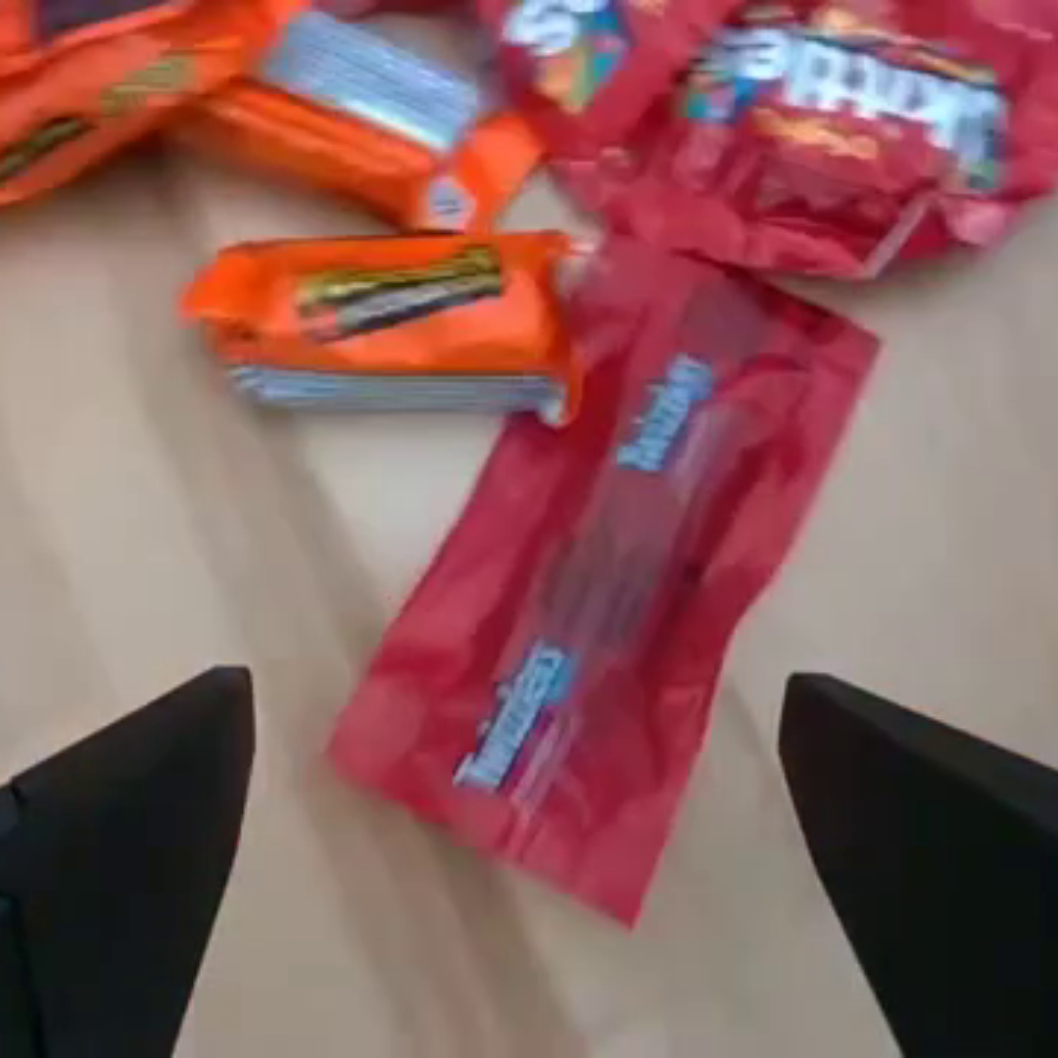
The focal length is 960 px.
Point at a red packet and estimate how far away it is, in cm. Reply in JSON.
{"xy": [524, 721], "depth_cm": 15.1}
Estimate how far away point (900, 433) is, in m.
0.167
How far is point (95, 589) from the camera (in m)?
0.162
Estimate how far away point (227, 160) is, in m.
0.179
